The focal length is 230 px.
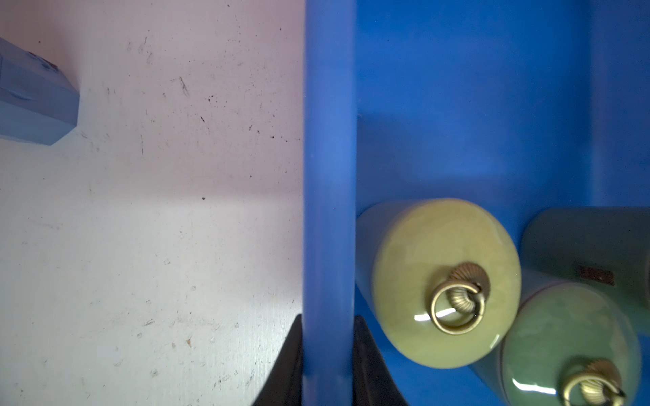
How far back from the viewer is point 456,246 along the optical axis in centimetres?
11.0

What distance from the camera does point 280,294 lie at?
0.194m

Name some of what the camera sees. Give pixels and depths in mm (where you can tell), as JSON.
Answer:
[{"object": "blue basket", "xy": [329, 140]}, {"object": "yellow-green canister", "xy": [445, 281], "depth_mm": 107}]

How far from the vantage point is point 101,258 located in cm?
18.3

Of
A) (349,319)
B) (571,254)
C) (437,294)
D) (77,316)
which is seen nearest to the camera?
(349,319)

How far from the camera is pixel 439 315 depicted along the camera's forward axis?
0.352ft

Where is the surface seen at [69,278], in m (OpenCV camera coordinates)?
(-0.204, 0.059, 0.181)

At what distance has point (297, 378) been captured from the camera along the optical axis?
2.56 inches

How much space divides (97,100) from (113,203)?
79 millimetres

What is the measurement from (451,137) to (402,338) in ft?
0.514

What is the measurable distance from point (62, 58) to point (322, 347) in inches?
11.05

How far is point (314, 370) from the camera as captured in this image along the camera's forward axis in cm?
6.5

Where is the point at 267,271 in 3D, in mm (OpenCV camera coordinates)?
(-50, 57, 193)

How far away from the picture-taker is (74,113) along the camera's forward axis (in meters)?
0.179

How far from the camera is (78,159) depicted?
0.182 meters

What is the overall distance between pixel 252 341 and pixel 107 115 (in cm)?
21.1

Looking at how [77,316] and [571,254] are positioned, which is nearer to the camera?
[571,254]

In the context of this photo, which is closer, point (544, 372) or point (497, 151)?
point (544, 372)
